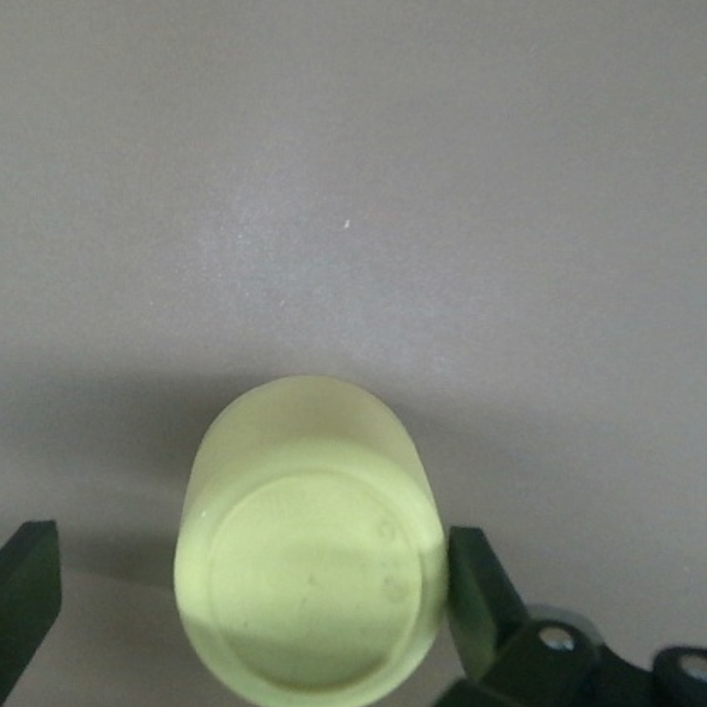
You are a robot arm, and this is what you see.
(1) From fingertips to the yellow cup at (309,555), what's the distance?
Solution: Around 35 millimeters.
